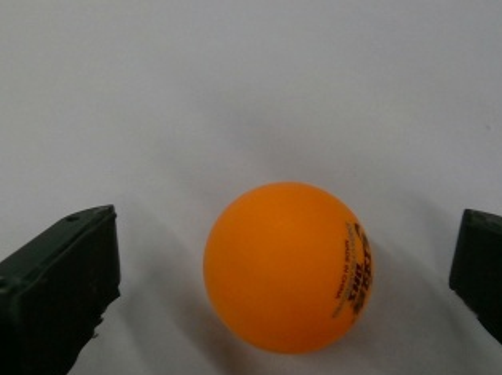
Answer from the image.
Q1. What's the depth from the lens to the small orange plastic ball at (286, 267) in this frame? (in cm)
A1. 7.1 cm from the camera.

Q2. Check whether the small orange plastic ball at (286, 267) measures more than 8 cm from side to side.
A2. no

